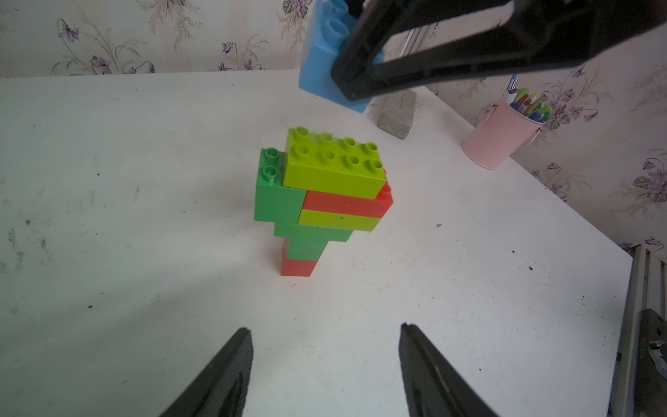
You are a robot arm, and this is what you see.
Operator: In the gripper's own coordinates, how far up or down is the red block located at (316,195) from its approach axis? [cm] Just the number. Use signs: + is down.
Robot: -3.2
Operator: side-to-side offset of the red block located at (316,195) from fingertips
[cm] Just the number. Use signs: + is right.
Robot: -0.8
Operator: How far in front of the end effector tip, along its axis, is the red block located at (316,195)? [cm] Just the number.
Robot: 6.1
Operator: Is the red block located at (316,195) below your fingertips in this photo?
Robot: no
